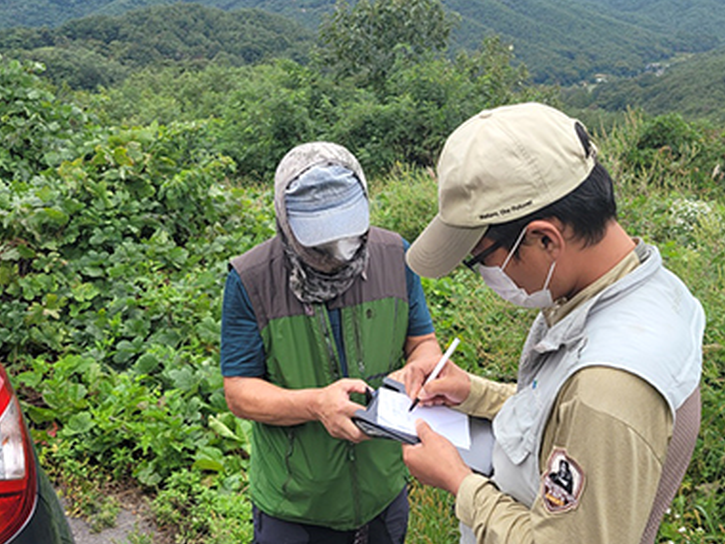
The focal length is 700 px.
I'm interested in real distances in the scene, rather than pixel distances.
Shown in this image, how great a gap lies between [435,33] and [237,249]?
25.7 metres

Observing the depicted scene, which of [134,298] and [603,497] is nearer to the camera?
[603,497]

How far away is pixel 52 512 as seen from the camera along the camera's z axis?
192cm

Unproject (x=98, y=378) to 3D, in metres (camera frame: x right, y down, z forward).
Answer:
(-1.64, 0.66, 4.30)

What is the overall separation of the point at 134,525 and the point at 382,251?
217 centimetres

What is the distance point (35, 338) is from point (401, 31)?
25.5m

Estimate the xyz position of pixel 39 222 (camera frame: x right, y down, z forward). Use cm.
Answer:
(-236, -36, 513)

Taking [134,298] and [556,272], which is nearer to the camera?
[556,272]

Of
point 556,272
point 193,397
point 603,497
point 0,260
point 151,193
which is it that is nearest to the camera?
point 603,497

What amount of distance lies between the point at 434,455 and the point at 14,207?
4.55m

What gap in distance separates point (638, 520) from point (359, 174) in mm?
1211

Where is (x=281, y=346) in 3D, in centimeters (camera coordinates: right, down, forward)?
(-24, 22, 202)

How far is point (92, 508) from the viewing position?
138 inches

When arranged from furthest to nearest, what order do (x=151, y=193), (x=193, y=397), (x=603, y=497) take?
1. (x=151, y=193)
2. (x=193, y=397)
3. (x=603, y=497)

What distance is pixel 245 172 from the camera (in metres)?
14.4

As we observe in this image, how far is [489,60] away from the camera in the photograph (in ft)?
94.4

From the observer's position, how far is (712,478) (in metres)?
3.15

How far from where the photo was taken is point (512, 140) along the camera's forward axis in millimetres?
1245

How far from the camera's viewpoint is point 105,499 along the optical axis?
11.8ft

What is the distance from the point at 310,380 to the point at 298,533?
1.54 feet

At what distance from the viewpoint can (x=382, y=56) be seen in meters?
26.5

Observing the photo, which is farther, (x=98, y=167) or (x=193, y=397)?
(x=98, y=167)

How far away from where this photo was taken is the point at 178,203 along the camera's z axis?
5.95m
